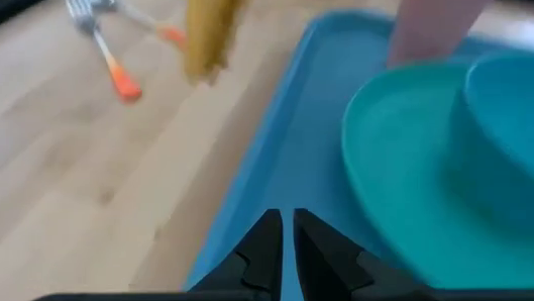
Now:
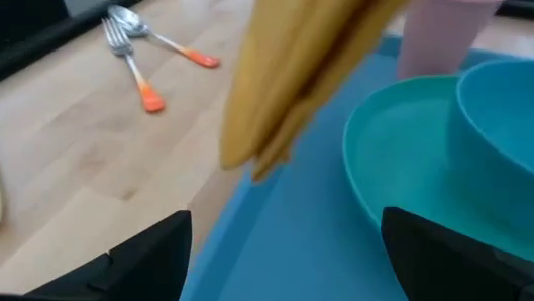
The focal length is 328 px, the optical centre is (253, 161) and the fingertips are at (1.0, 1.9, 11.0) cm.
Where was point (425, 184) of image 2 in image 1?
[422, 178]
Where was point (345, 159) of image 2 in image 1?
[344, 149]
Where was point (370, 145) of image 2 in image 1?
[368, 136]
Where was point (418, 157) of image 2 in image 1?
[415, 149]
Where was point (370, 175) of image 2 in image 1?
[368, 168]
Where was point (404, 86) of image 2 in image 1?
[400, 74]
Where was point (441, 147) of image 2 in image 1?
[442, 140]
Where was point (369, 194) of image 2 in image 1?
[370, 189]
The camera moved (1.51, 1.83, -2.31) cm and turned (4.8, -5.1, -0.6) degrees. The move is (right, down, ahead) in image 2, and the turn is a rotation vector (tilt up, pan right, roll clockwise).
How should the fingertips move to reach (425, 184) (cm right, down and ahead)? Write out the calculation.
In image 1: (422, 178)
Lens distortion: small
With the camera's turn undone = (422, 178) rotated by (-4.8, 5.1, 0.6) degrees = (462, 209)
Disparity in x = 462 - 425 = 37 px
Pixels from centre = 462 - 253 = 209 px
Depth = (focal length · move right - pixels from centre · move ahead) / disparity = (328 · 1.51 - 209 · (-2.31)) / 37 = (495.28 - (-482.79)) / 37 = 978.07 / 37 = 26.4 cm
Right of the camera = (x - centre x) · depth / focal length = (425 - 253) · 26.4 / 328 = 13.8 cm
Down from the camera = (y - centre y) · depth / focal length = (184 - 161) · 26.4 / 328 = 1.9 cm
Offset = (right, down, depth) - fingertips = (13.8, 1.9, 26.4) - (1.0, 1.9, 11.0) = (12.8, 0.0, 15.4) cm
Is that point where the fingertips would close? no
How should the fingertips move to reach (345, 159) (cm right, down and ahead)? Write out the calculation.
In image 1: (344, 149)
Lens distortion: small
With the camera's turn undone = (344, 149) rotated by (-4.8, 5.1, 0.6) degrees = (376, 178)
Disparity in x = 376 - 345 = 31 px
Pixels from centre = 376 - 253 = 123 px
Depth = (focal length · move right - pixels from centre · move ahead) / disparity = (328 · 1.51 - 123 · (-2.31)) / 31 = (495.28 - (-284.13)) / 31 = 779.41 / 31 = 25.1 cm
Right of the camera = (x - centre x) · depth / focal length = (345 - 253) · 25.1 / 328 = 7.0 cm
Down from the camera = (y - centre y) · depth / focal length = (159 - 161) · 25.1 / 328 = -0.2 cm
Offset = (right, down, depth) - fingertips = (7.0, -0.2, 25.1) - (1.0, 1.9, 11.0) = (6.0, -2.1, 14.1) cm
Is that point where the fingertips would close? no
